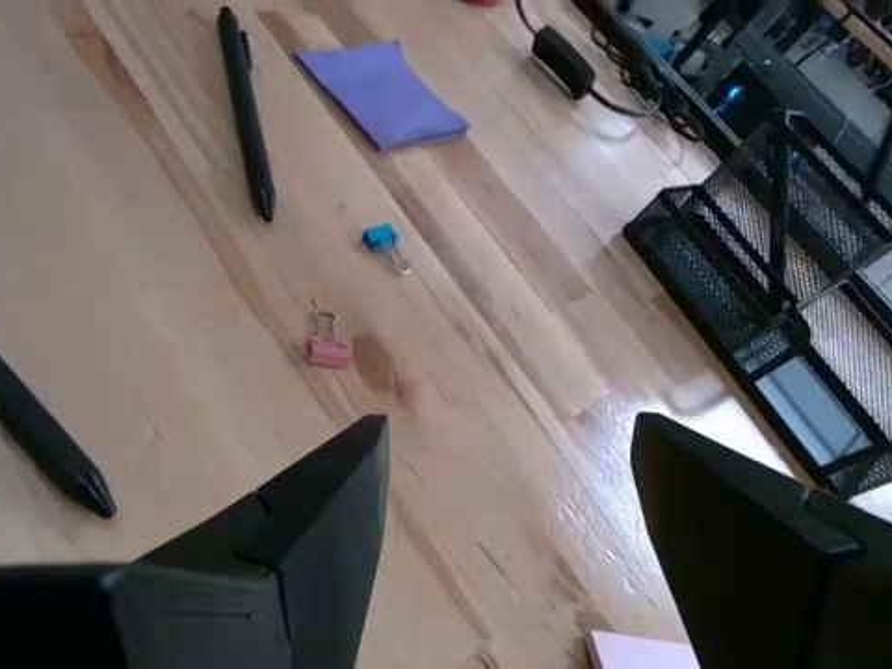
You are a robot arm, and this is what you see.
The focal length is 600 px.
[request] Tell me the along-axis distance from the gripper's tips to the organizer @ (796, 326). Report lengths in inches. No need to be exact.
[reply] 11 inches forward.
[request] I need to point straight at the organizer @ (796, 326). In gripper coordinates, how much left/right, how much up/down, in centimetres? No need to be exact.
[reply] Move 20 centimetres to the right and 7 centimetres down.
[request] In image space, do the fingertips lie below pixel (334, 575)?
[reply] No.
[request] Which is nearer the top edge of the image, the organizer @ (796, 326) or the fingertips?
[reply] The organizer @ (796, 326) is nearer the top of the image than the fingertips.
